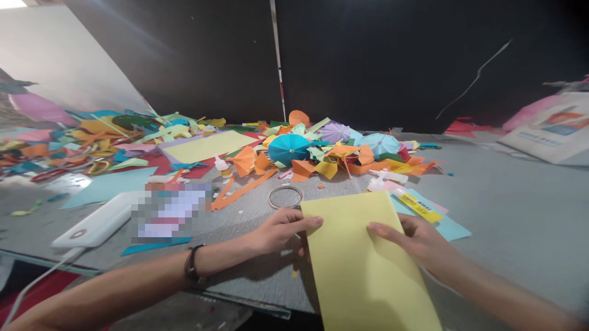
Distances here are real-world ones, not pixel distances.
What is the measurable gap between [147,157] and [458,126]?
149.8 centimetres

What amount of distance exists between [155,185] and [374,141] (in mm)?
706

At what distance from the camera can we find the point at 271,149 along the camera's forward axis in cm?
45.7

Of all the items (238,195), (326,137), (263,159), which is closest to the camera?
(238,195)

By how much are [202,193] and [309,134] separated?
0.43 meters

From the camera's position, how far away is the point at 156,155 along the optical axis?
0.56 metres

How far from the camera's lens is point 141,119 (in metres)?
0.70

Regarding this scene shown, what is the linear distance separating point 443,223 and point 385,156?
9.84 inches

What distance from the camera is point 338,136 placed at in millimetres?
550

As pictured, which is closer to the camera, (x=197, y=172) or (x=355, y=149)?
(x=355, y=149)

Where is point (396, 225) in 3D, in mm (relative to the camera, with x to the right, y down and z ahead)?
(140, 121, 219)

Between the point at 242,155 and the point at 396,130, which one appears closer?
the point at 242,155

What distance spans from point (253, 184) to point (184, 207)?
0.16 metres

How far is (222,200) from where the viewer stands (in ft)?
1.20

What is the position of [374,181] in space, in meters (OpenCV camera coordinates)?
(0.166, 0.054, 0.341)

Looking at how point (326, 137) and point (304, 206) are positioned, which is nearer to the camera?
point (304, 206)

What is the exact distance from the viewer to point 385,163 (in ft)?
1.51

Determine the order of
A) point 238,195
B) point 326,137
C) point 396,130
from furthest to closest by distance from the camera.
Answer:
point 396,130
point 326,137
point 238,195

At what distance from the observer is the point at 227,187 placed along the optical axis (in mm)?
410

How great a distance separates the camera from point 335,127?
1.848ft

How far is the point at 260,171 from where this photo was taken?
44.4cm

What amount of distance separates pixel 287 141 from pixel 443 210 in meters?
0.46

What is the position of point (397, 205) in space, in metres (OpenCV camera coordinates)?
(0.231, 0.137, 0.361)
